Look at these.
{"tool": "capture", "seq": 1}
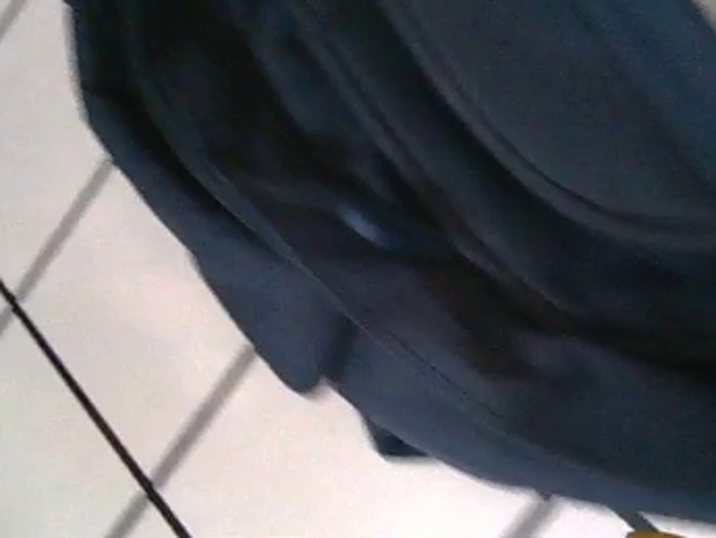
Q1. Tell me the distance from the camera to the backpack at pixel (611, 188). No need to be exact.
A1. Roughly 15 centimetres from the viewpoint.

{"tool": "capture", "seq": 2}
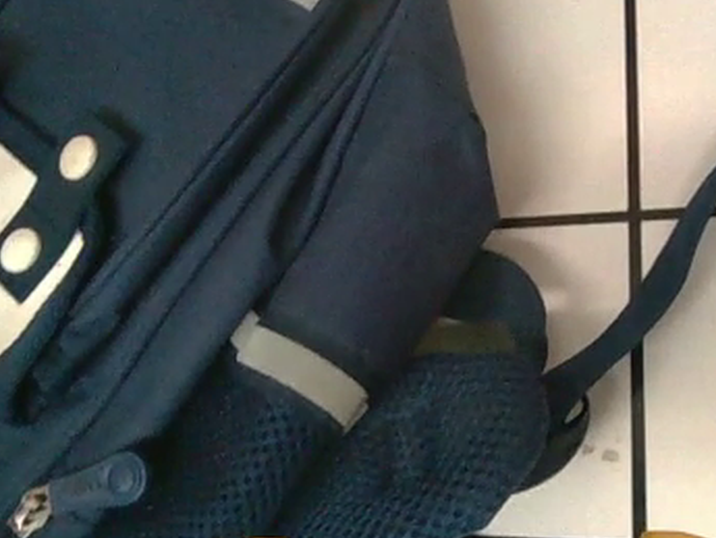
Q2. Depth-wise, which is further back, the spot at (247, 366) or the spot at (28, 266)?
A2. the spot at (28, 266)

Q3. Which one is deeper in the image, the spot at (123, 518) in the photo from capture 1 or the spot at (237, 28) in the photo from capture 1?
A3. The spot at (123, 518) in the photo from capture 1.

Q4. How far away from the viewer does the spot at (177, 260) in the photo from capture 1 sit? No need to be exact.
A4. Close to 28 centimetres.

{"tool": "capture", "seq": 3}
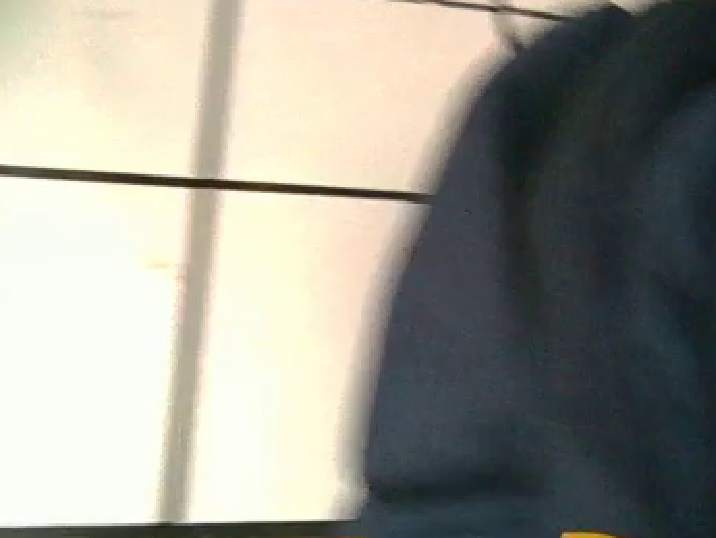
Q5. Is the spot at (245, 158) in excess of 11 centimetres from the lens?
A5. yes

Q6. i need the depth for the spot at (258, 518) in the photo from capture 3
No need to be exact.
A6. Its depth is about 18 centimetres.

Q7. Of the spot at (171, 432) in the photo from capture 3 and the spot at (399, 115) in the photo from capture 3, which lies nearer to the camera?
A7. The spot at (171, 432) in the photo from capture 3 is nearer.

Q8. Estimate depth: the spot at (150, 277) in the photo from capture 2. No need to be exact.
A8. I'd say 23 centimetres.

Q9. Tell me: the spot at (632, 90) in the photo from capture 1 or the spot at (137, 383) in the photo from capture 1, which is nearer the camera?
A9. It looks like the spot at (632, 90) in the photo from capture 1 is nearer.

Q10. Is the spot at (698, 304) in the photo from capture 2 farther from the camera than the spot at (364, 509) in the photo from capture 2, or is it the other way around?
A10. It's the spot at (698, 304) in the photo from capture 2.

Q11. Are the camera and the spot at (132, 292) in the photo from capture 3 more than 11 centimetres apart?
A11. yes

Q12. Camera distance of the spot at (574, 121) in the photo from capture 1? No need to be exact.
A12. 15 centimetres or so.

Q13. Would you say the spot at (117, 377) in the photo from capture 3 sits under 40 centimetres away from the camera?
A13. yes

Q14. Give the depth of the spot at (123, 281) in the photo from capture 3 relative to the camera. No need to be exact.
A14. About 21 centimetres from the camera.

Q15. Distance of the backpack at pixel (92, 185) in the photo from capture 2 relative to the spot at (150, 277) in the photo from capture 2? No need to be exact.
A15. Around 4 centimetres, point to point.

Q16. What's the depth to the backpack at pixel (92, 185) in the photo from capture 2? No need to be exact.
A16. About 25 centimetres.

